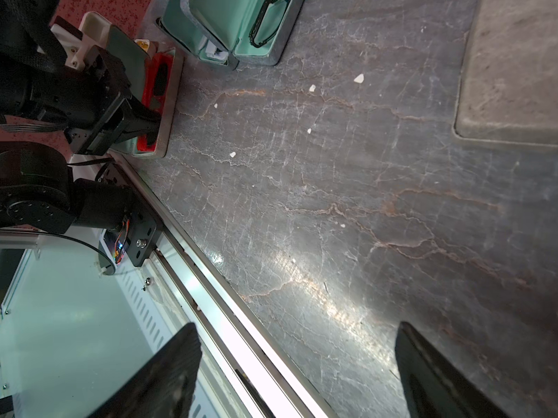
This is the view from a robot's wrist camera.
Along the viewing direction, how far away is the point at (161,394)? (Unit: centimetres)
7.4 centimetres
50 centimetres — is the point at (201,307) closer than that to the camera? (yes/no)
yes
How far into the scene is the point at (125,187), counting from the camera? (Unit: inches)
15.3 inches
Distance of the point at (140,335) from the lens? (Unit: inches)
12.7 inches
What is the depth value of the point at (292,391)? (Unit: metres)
0.204 metres
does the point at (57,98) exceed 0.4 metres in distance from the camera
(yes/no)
no
